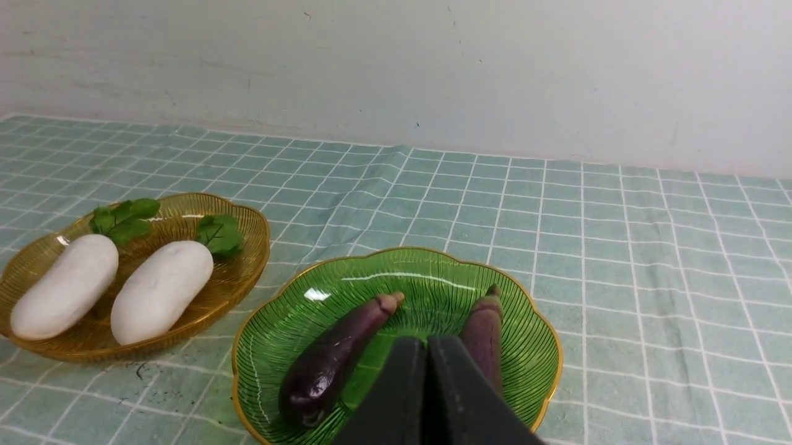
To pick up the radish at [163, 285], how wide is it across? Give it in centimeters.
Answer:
Approximately 5.5 cm.
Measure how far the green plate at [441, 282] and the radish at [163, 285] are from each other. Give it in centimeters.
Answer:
Approximately 24.6 cm.
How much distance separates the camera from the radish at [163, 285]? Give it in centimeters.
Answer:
Approximately 49.0 cm.
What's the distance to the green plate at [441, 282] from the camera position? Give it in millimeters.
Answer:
Approximately 525 mm.
